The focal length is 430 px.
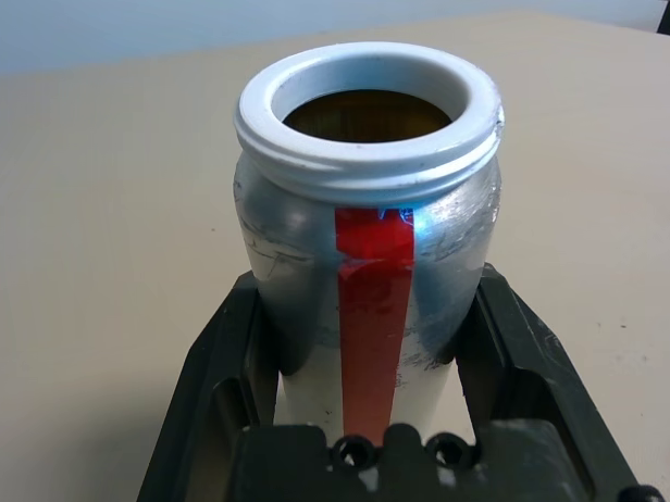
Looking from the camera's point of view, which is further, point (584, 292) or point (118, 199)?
point (118, 199)

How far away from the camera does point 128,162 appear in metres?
0.388

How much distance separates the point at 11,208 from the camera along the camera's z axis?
327 mm

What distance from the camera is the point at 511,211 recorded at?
12.15 inches

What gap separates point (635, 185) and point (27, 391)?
0.420 meters

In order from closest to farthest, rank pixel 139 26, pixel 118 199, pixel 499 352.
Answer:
pixel 499 352, pixel 118 199, pixel 139 26

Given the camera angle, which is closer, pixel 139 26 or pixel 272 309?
pixel 272 309

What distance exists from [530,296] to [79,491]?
9.06 inches

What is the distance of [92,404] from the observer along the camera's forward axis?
18.7 cm

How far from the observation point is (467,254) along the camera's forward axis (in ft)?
0.263

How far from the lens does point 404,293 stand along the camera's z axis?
7.8 cm

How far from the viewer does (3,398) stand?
189mm

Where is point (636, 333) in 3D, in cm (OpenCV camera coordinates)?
(15.3, 4.2, 21.6)

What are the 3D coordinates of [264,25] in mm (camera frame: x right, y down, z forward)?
(-100, -323, 612)

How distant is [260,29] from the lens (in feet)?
2.012

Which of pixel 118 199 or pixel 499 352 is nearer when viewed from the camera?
pixel 499 352

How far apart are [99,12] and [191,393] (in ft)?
2.100

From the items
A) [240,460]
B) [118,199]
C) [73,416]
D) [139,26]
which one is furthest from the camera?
[139,26]

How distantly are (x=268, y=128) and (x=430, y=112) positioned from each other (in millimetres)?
37

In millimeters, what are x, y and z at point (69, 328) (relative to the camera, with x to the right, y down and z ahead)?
(-141, 41, 223)

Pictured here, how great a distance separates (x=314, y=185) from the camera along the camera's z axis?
0.228 ft

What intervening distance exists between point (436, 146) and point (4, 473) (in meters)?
0.200

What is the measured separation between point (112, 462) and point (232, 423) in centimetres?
12.0
